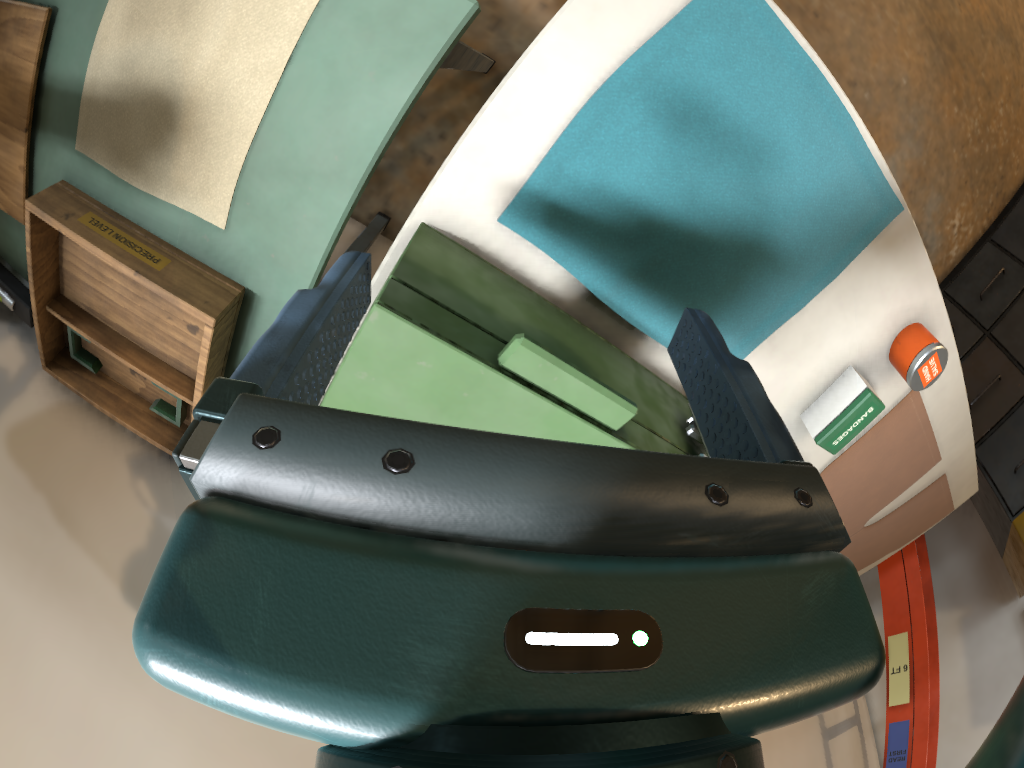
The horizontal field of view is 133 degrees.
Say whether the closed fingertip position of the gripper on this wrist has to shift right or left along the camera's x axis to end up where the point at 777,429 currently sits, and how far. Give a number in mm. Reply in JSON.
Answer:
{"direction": "right", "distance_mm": 64}

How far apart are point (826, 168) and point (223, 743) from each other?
2.343 feet

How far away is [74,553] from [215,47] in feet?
1.54

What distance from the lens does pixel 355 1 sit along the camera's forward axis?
0.18 m

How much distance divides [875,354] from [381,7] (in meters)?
0.54

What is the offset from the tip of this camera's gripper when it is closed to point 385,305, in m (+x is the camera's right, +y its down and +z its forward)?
(-0.068, -0.010, 0.058)

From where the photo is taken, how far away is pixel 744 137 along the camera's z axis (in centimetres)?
24.2

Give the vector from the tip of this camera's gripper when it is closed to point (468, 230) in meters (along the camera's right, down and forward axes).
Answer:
(-0.037, -0.081, 0.151)

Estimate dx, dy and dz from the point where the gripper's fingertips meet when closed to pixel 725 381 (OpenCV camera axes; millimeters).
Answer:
(56, 28, -32)

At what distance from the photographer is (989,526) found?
0.82 metres

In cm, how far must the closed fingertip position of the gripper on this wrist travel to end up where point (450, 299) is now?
10.8

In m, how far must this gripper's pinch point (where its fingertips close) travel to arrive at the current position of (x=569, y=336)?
0.17

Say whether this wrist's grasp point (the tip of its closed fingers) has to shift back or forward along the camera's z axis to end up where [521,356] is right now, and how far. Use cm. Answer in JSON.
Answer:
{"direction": "forward", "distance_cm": 7.7}

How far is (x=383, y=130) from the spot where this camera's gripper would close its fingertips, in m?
0.19

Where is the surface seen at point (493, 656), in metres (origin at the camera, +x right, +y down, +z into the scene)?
(-0.002, 0.029, 0.041)

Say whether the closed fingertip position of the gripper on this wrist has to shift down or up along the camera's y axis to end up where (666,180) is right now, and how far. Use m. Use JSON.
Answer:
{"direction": "up", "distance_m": 0.112}

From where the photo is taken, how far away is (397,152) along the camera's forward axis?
88.3cm

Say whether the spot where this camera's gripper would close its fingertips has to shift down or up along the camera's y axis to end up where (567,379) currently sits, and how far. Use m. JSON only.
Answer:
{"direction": "down", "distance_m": 0.026}

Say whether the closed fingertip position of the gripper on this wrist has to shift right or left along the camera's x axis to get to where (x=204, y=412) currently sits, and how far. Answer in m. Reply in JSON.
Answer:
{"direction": "left", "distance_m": 0.065}

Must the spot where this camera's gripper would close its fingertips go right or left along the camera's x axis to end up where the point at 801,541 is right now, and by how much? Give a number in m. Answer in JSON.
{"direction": "right", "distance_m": 0.042}
